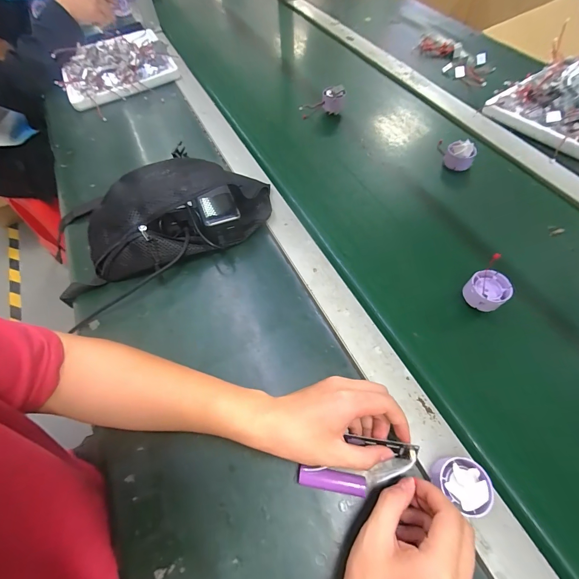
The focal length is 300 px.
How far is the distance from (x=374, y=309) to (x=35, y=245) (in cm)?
169.5

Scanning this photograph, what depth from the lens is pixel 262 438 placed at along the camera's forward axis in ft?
0.931

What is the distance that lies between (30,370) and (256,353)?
0.225 m

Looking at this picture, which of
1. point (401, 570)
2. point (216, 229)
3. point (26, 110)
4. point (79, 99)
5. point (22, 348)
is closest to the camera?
point (401, 570)

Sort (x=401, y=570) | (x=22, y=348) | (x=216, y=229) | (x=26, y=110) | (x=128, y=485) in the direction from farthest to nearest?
1. (x=26, y=110)
2. (x=216, y=229)
3. (x=128, y=485)
4. (x=22, y=348)
5. (x=401, y=570)

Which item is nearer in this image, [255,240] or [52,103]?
[255,240]

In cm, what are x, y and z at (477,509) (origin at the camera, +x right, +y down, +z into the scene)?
(16.5, 19.3, 26.5)

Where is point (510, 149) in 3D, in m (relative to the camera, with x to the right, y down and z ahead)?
(0.398, -0.251, 0.542)

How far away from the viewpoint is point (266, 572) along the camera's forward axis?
0.280 m

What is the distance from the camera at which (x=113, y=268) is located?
431 millimetres

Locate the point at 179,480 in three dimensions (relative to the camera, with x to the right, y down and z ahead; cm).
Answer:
(-11.8, 20.4, 32.3)

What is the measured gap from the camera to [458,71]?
67.5cm

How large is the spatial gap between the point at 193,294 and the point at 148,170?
0.652 feet

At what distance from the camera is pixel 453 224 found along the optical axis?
0.475 m

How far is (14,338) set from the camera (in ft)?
0.914

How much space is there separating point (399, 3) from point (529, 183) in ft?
2.587

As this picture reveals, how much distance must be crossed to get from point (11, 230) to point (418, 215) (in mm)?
1756

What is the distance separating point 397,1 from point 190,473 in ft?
4.266

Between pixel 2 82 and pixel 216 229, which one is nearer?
pixel 216 229

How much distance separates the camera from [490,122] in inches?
22.65

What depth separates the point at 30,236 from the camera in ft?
4.652

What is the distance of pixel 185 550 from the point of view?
29.0 centimetres
